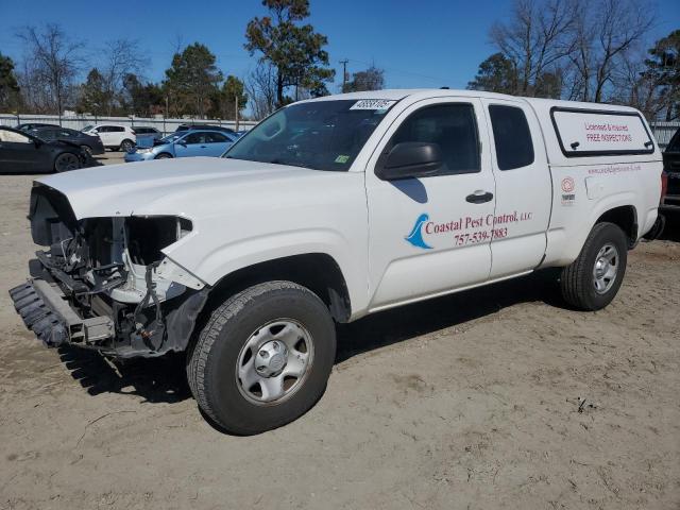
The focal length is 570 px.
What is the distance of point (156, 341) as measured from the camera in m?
2.93

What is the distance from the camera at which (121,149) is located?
33938 millimetres

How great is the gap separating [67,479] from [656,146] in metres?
5.82

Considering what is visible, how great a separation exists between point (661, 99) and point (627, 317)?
2328 cm

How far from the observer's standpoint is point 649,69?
27031 millimetres

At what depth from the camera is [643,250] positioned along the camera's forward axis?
886 centimetres

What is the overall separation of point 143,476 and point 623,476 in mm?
2487

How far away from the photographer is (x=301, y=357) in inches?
134

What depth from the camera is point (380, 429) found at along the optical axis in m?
3.41

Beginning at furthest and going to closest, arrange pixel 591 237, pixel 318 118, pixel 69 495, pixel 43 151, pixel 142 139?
1. pixel 142 139
2. pixel 43 151
3. pixel 591 237
4. pixel 318 118
5. pixel 69 495

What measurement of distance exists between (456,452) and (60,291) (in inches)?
102

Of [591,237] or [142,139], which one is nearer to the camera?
[591,237]

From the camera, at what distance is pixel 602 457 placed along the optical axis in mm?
3178

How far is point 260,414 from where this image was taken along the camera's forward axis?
324cm

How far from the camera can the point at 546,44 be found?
27.2 metres

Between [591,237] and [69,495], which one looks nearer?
[69,495]

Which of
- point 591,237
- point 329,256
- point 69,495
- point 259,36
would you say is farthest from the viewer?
point 259,36

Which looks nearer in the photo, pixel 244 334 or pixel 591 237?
pixel 244 334

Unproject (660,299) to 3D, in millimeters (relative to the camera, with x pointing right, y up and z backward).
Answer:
(3440, -474, -6168)

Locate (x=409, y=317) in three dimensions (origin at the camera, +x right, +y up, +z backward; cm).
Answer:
(65, -58, -539)

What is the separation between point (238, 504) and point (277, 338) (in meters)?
0.89

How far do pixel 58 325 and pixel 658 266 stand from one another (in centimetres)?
747

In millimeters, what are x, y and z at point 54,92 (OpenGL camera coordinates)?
(-21808, 12386, -43906)
